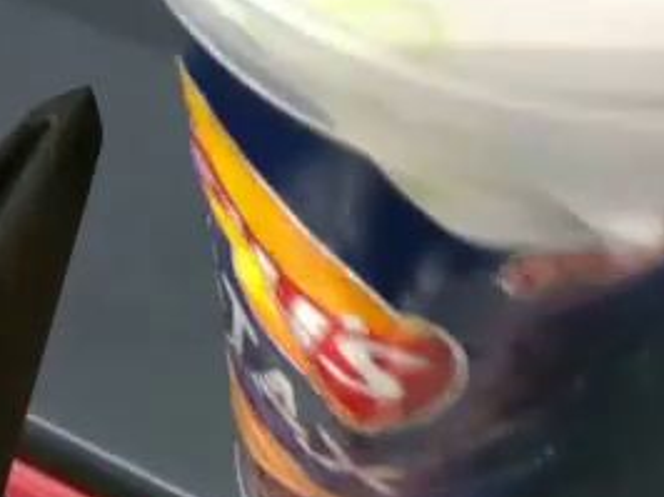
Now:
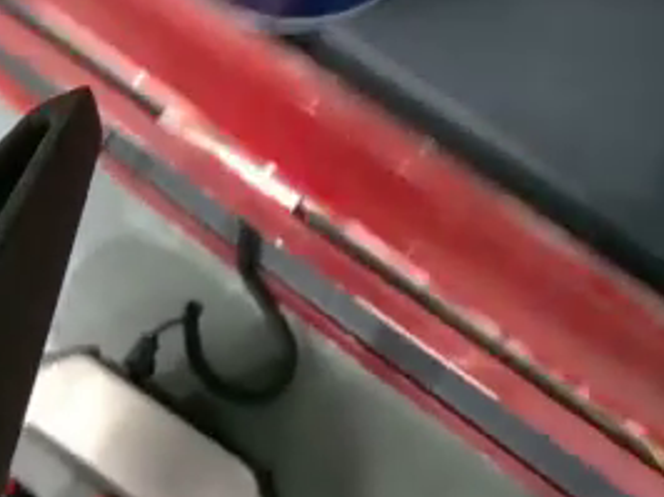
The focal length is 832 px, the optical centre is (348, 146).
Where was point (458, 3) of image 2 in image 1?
out of view
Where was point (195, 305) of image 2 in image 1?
out of view
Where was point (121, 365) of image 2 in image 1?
out of view
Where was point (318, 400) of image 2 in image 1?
out of view
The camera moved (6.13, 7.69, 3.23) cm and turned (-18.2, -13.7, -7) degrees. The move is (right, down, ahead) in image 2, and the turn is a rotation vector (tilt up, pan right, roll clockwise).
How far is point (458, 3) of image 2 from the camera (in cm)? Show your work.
In image 1: out of view, so can't triangulate
Estimated depth: about 18.9 cm
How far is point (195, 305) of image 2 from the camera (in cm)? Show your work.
In image 1: out of view, so can't triangulate
Estimated depth: about 102.8 cm
